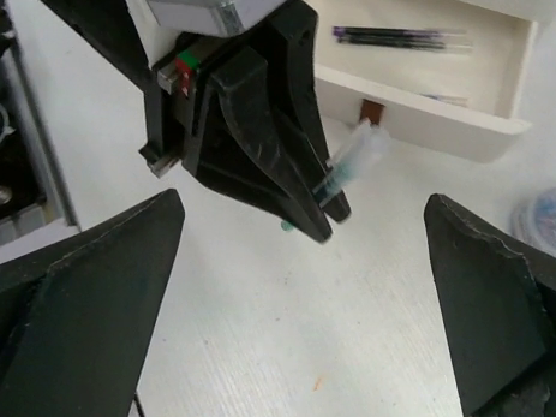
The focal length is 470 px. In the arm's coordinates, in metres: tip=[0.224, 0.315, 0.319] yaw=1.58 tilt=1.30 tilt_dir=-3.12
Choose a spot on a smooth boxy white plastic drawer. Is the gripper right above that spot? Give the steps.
Smooth boxy white plastic drawer: pixel (478, 131)
Where the gripper would land: (326, 301)
Offset right in the image ≈ 0.133 m
Offset up in the image ≈ 0.135 m
Image right, in the arm's axes = (cos(yaw), sin(yaw)) = (cos(1.58), sin(1.58)) = (-0.009, 1.000)
Image up, in the arm's axes = (-sin(yaw), cos(yaw)) = (-1.000, -0.009)
Move = offset right · image right + offset up · image up = 0.133 · (-0.009, 1.000) + 0.135 · (-1.000, -0.009) = (-0.136, 0.132) m
New position = tip + move = (0.224, 0.315) + (-0.136, 0.132) = (0.088, 0.447) m
Distance to move = √((-0.136)² + 0.132²) = 0.190 m
Lined up (within 0.02 m)? 0.190 ≥ 0.02, so no
